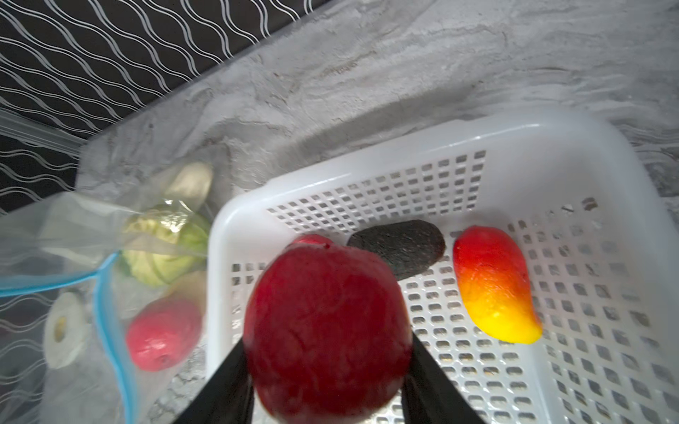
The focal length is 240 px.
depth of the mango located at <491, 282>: 16.6 cm
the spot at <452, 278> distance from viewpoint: 21.5 cm
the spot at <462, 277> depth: 18.1 cm
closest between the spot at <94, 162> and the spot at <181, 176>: the spot at <181, 176>
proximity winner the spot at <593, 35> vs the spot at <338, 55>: the spot at <593, 35>
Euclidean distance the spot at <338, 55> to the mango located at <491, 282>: 29.9 cm
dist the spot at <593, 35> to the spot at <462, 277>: 23.6 cm
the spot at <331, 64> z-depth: 31.8 cm
